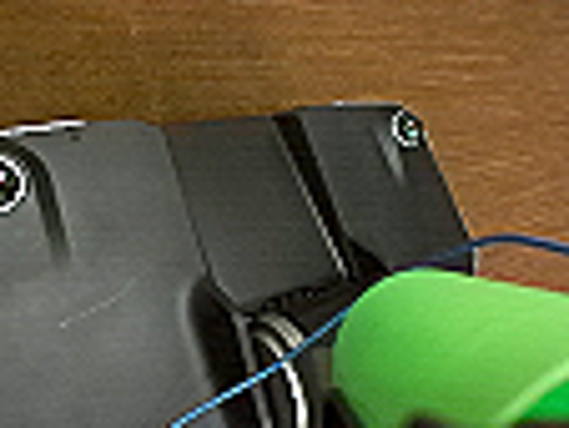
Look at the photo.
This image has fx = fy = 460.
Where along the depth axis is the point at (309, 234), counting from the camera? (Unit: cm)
Roughly 58.8 cm.

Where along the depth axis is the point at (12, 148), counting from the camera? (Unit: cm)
Roughly 42.2 cm.

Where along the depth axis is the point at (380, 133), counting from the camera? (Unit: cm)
Roughly 67.2 cm.

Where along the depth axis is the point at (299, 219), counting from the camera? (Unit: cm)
Roughly 59.2 cm.

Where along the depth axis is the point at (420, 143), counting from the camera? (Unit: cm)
Roughly 71.2 cm.

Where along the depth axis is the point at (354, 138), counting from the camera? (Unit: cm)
Roughly 64.8 cm.

